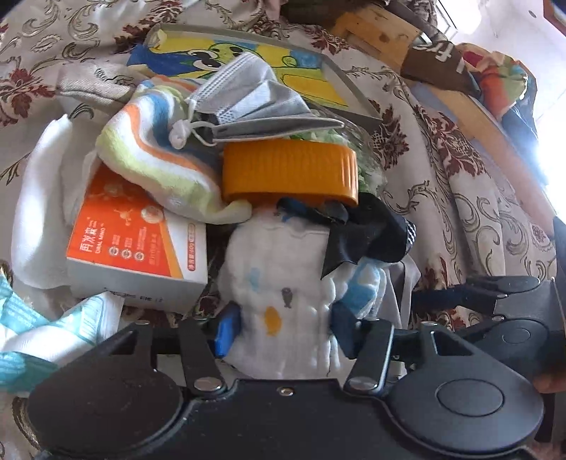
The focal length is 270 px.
Question: To set a cup down right next to the striped towel seen at <183, 179>, which side of the image should it go on, left or right? Answer in JSON.
Answer: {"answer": "left"}

Question: Starting from the middle of the photo, should the arm slide right or left to avoid the striped towel seen at <183, 179>? Answer in JSON.
Answer: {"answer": "right"}

